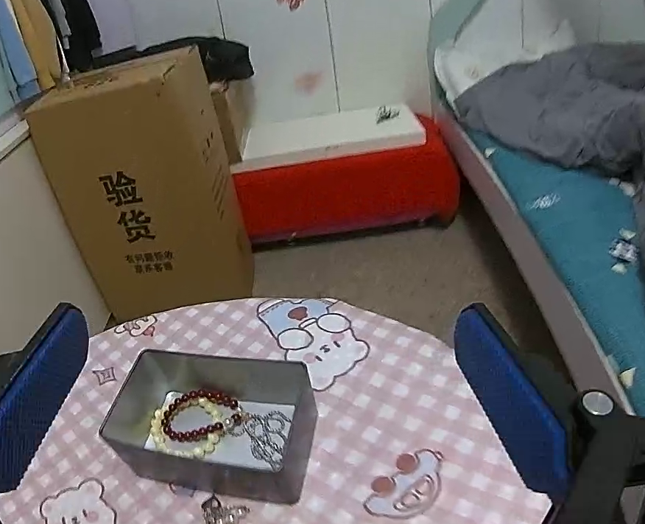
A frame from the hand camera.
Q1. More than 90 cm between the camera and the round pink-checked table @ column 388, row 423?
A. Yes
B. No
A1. B

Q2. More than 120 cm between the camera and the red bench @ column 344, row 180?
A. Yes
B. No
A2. A

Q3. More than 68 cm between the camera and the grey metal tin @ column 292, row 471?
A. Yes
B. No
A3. B

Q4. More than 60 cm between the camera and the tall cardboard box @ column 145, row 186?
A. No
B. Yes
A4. B

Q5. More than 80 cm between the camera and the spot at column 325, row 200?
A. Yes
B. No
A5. A

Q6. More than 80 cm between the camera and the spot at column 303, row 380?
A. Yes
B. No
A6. B

